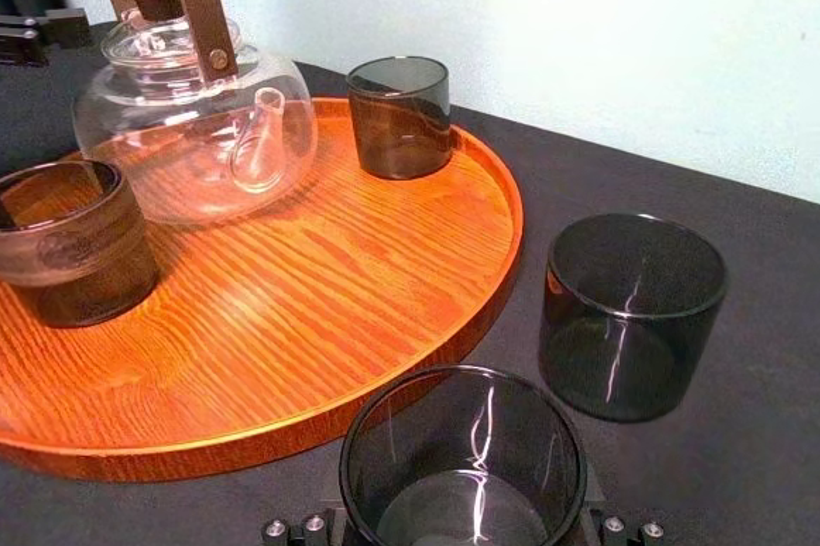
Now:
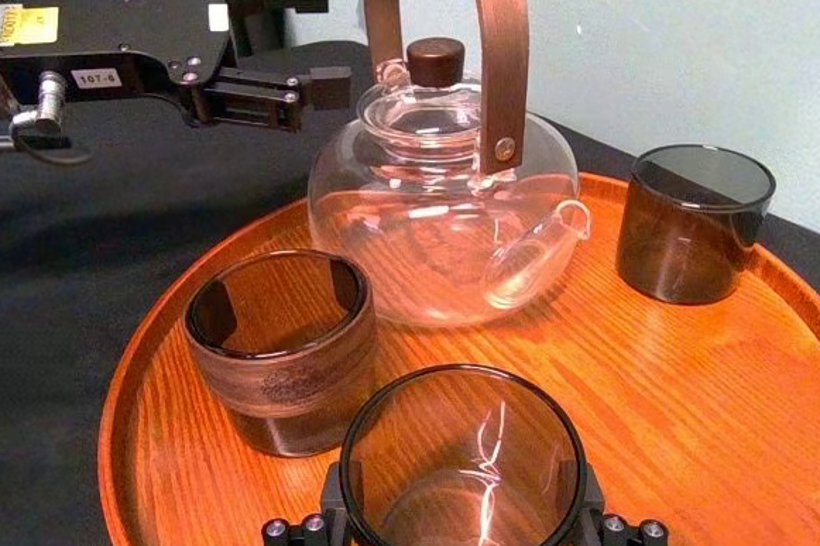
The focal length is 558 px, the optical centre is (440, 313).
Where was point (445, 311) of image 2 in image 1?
[209, 204]
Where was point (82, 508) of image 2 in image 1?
out of view
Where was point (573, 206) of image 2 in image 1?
[270, 92]
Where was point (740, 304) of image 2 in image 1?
[449, 172]
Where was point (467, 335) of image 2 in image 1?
[236, 224]
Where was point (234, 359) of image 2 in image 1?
[6, 232]
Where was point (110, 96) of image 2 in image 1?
out of view
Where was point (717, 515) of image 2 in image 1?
[410, 296]
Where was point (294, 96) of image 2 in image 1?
[33, 33]
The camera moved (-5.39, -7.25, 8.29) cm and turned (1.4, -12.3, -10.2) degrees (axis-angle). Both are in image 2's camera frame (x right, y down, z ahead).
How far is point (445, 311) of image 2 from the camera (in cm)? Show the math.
Same point in image 1: (209, 204)
Lens distortion: small
Without the rotation = (209, 204) rotated by (-1.4, 12.3, 10.2) degrees = (360, 197)
Shift in y = 197 - 311 = -114 px
Pixels from centre = 197 - 313 = -116 px
Depth = (focal length · move down - pixels from centre · move ahead) / shift = (558 · (-7.25) - (-116) · 8.29) / (-114) = (-4045.5 - (-961.64)) / (-114) = -3083.86 / (-114) = 27.1 cm
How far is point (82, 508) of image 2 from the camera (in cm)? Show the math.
Same point in image 1: out of view, so can't triangulate
Depth by eye ≈ 21.9 cm
